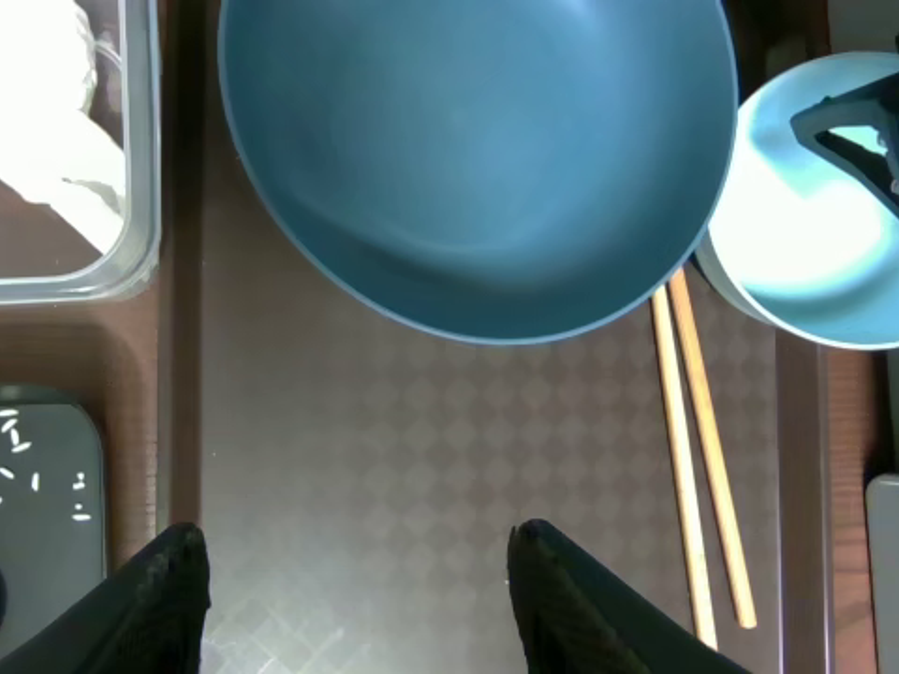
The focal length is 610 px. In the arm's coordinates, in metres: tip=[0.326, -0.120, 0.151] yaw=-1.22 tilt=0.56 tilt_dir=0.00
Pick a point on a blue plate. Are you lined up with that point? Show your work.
Blue plate: at (482, 141)
Where the gripper would land: (276, 445)
Gap right in the picture ≈ 0.088 m
Gap up in the picture ≈ 0.133 m
Picture right, in the arm's axes = (cos(yaw), sin(yaw)) = (cos(-1.22), sin(-1.22)) = (0.344, -0.939)
Picture up, in the arm's axes = (-sin(yaw), cos(yaw)) = (0.939, 0.344)
Move = gap right · picture right + gap up · picture up = 0.088 · (0.344, -0.939) + 0.133 · (0.939, 0.344) = (0.155, -0.037) m
New position = tip + move = (0.326, -0.120) + (0.155, -0.037) = (0.481, -0.157) m
Length of the move = √(0.155² + (-0.037)²) = 0.159 m
Lined up (within 0.02 m)? 0.159 ≥ 0.02, so no
